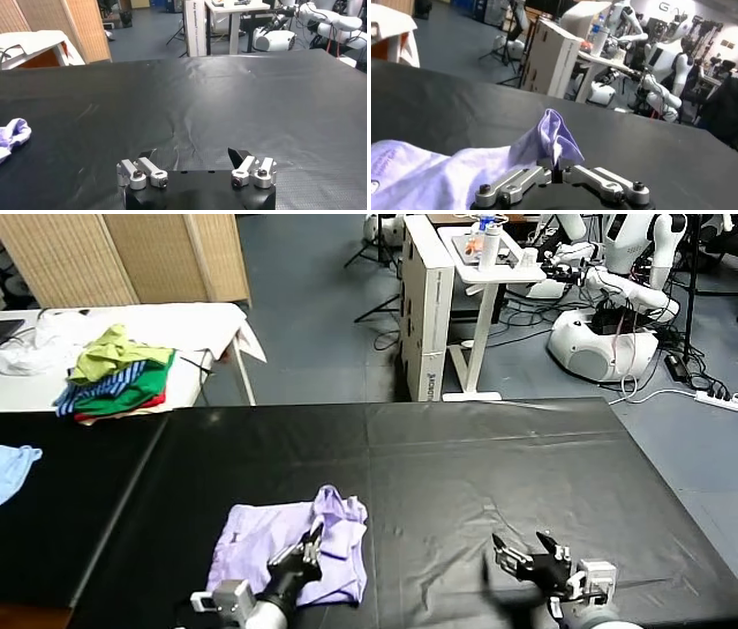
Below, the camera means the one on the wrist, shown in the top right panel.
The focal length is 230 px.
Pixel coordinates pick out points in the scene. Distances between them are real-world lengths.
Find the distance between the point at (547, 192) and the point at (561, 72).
about 129.2 centimeters

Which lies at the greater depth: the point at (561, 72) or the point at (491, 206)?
the point at (561, 72)

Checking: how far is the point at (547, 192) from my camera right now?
about 16.9 centimeters

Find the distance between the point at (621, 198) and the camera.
about 15.9 centimeters

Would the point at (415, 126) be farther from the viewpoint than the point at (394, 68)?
no

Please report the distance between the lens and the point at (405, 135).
about 34.7 centimeters

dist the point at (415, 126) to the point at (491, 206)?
about 29.8 centimeters

